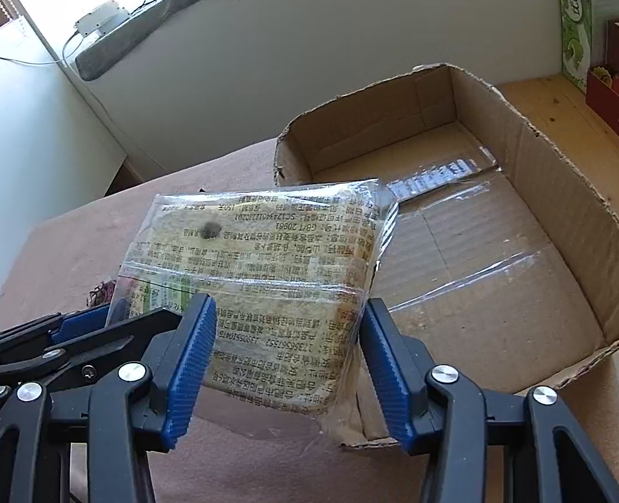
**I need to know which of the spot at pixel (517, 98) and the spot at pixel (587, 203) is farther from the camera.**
The spot at pixel (517, 98), by depth.

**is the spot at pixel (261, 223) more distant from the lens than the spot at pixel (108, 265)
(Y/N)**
N

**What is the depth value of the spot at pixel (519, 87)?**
Somewhere near 26.0 in.

